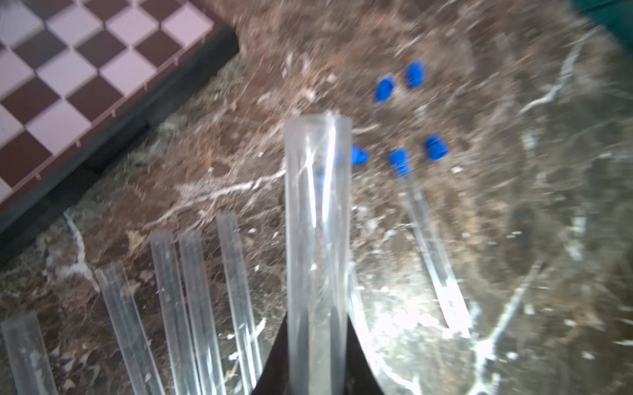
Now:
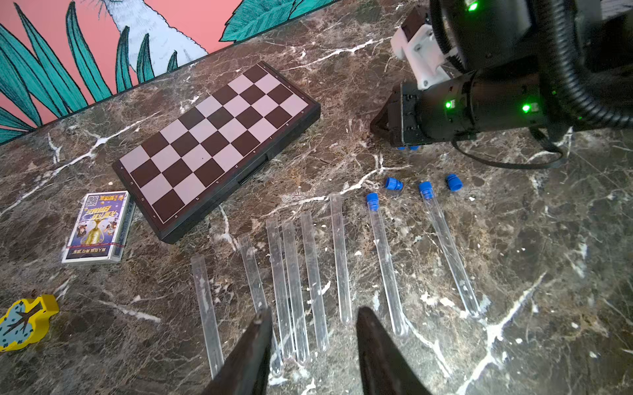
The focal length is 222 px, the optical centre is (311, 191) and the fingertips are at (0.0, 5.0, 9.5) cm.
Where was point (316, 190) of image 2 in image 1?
[239, 173]
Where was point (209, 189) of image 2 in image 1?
[20, 192]
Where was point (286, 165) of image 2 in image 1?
[186, 134]
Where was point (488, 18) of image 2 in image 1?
out of view
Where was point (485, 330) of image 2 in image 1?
[474, 349]
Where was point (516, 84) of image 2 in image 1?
out of view
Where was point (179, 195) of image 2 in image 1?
out of view
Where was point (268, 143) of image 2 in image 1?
[141, 98]
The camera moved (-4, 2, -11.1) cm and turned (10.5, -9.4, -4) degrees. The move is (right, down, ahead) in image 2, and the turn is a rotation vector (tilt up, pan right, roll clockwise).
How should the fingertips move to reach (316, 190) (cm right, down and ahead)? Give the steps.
Same point in image 1: (239, 173)
Lens distortion: small
Without the rotation = (239, 173) rotated by (-10.5, 9.4, 4) degrees = (278, 210)
Parallax in x = 278 - 316 = -38 px
Pixels from centre = 278 - 311 = -33 px
Depth = (focal length · move right - pixels from centre · move ahead) / parallax = (222 · (-4) - (-33) · (-11.1)) / (-38) = (-888 - 366.3) / (-38) = -1254.3 / (-38) = 33.0 cm
Right of the camera ≈ 0.9 cm
Down from the camera ≈ -0.1 cm
From the fingertips = (right, down, depth) - fingertips = (0.9, -0.1, 33.0) - (0.0, 5.0, 9.5) = (0.9, -5.1, 23.5) cm
Between the fingers? no
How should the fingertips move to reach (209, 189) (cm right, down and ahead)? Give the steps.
Same point in image 1: (20, 192)
Lens distortion: small
Without the rotation = (20, 192) rotated by (-10.5, 9.4, 4) degrees = (99, 213)
Parallax in x = 99 - 209 = -110 px
Pixels from centre = 99 - 311 = -212 px
Depth = (focal length · move right - pixels from centre · move ahead) / parallax = (222 · (-4) - (-212) · (-11.1)) / (-110) = (-888 - 2353.2) / (-110) = -3241.2 / (-110) = 29.5 cm
Right of the camera = (x - centre x) · depth / focal length = (209 - 311) · 29.5 / 222 = -13.6 cm
Down from the camera = (y - centre y) · depth / focal length = (189 - 191) · 29.5 / 222 = -0.3 cm
From the fingertips = (right, down, depth) - fingertips = (-13.6, -0.3, 29.5) - (0.0, 5.0, 9.5) = (-13.6, -5.3, 20.0) cm
Between the fingers? no
